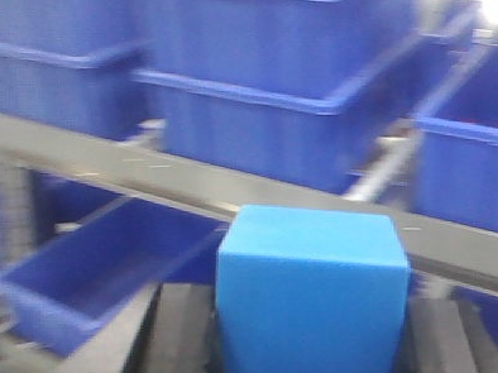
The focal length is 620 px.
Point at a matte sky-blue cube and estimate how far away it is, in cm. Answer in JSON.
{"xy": [311, 293], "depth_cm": 10.7}
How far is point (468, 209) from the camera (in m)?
0.888
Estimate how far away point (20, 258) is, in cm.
195.2
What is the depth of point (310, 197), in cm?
101.5
